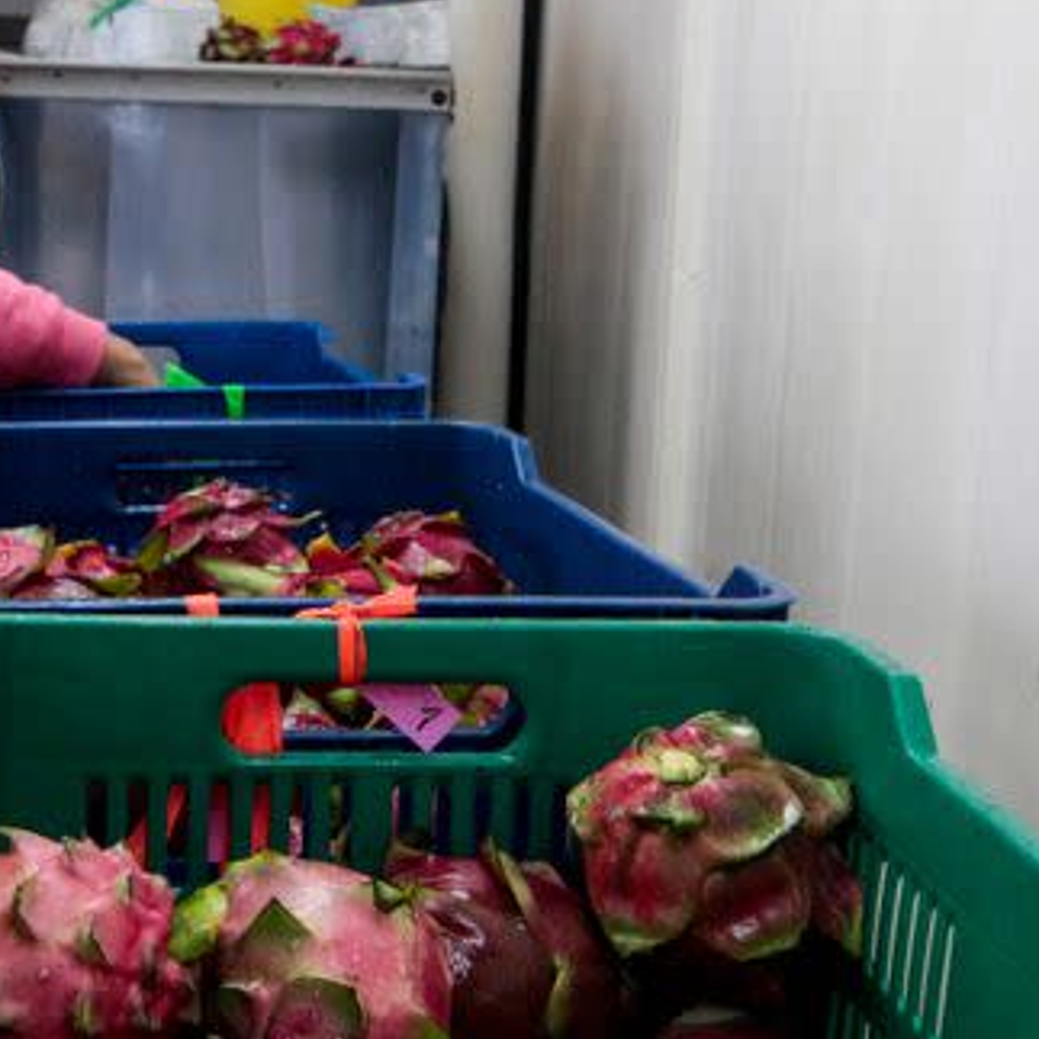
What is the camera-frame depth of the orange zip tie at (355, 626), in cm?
85.2
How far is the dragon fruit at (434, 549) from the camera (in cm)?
125.4
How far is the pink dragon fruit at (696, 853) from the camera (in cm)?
77.1
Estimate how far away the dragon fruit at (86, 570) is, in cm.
122.5
